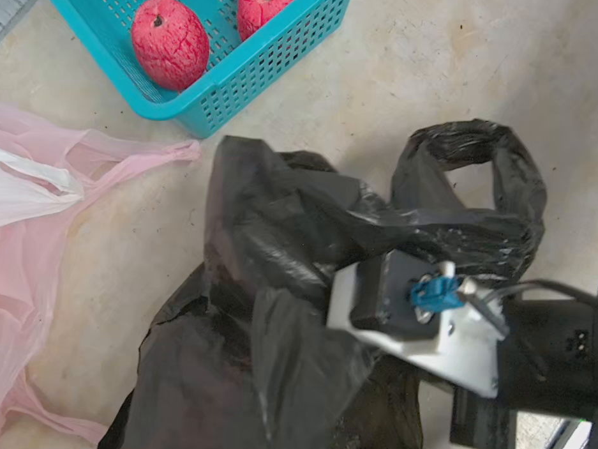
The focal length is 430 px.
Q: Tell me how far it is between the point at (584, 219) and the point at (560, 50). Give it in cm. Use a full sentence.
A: The point at (560, 50) lies at a distance from the point at (584, 219) of about 15.3 cm.
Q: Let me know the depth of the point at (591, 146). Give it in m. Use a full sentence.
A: The depth of the point at (591, 146) is 0.407 m.
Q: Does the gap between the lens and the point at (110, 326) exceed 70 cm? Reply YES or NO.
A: NO
